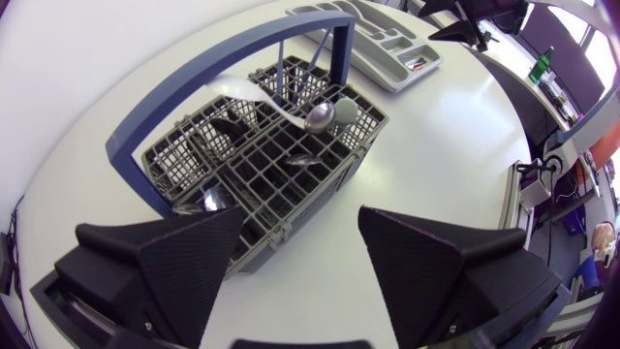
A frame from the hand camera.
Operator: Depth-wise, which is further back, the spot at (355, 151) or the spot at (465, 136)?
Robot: spot at (465, 136)
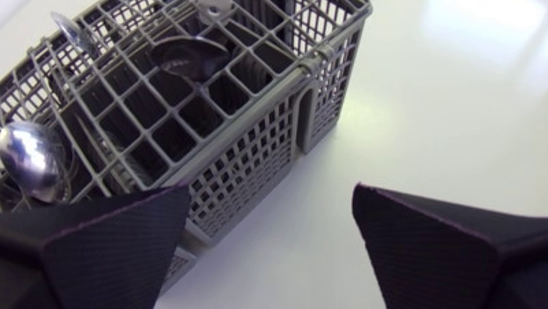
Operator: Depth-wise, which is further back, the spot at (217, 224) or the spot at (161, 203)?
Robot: spot at (217, 224)
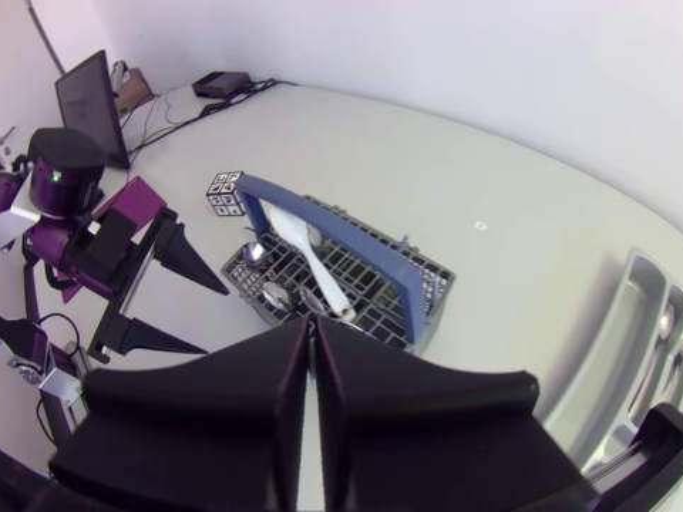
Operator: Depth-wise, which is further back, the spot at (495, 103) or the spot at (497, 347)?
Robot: spot at (495, 103)
